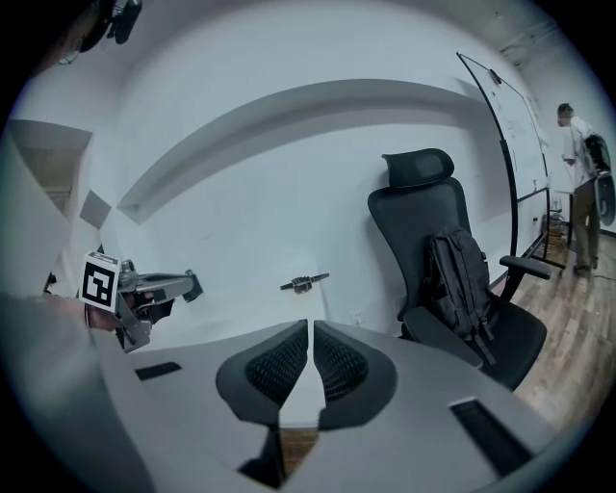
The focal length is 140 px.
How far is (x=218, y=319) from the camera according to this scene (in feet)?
1.400

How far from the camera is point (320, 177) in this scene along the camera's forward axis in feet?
2.145

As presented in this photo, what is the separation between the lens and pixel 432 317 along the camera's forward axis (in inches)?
12.59

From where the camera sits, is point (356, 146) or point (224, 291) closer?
point (356, 146)

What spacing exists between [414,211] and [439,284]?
0.318 metres

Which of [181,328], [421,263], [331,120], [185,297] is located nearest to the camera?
[181,328]

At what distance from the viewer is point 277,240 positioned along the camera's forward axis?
0.722 metres

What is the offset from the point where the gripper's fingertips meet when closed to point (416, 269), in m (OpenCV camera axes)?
(0.454, 0.041, 0.410)

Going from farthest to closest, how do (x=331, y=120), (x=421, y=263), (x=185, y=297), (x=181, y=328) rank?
(x=185, y=297) > (x=331, y=120) > (x=421, y=263) > (x=181, y=328)

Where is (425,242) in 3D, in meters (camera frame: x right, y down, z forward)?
(0.500, -0.018, 0.519)

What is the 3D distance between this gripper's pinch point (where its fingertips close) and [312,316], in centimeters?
25.7

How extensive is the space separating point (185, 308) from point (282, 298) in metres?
0.572

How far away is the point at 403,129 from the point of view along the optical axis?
1.905ft

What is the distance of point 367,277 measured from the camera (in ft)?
2.527

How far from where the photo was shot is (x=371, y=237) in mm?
718

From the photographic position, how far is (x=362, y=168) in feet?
2.100

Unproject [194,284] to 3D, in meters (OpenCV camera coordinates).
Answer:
(-0.685, 0.232, 0.740)

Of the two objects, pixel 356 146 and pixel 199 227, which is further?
pixel 199 227

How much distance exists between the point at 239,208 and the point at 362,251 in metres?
0.672

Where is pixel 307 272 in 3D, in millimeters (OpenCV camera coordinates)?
(-2, 126, 681)

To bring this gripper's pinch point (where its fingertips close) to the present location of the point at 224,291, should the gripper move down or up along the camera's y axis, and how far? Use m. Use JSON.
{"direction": "down", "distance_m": 0.199}

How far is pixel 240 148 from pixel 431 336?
1.034 m

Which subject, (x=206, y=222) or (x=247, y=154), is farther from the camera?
(x=206, y=222)

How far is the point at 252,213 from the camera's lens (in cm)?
69.0

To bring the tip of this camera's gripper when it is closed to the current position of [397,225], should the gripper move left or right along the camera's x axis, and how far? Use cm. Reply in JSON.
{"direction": "right", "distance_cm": 37.9}

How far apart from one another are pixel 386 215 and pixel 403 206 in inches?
3.74

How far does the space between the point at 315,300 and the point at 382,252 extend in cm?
52.5
